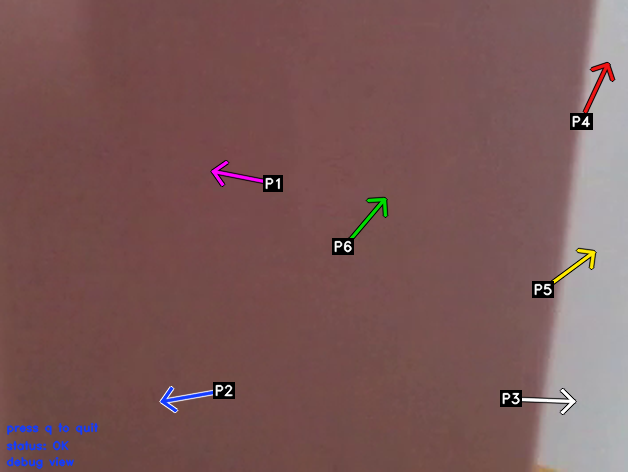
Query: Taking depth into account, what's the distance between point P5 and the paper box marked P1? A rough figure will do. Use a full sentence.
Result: The 3D distance between point P5 and the paper box marked P1 comes to 190 mm.
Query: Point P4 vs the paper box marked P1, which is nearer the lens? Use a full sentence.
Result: Of point P4 and the paper box marked P1, the camera is closer to the paper box marked P1.
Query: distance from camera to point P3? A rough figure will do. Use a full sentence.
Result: The distance between the lens and point P3 is 232 mm.
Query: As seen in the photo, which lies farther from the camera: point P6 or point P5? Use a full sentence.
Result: Comparing point P6 with point P5, the object at greater depth is point P5.
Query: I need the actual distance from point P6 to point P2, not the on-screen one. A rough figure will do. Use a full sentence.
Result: The vector from point P6 to point P2 has a length of 21 mm.
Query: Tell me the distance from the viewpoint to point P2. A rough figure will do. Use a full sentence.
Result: The range from the camera to point P2 is 48 mm.
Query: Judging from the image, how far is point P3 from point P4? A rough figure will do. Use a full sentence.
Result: Point P3 and point P4 are 104 mm apart.
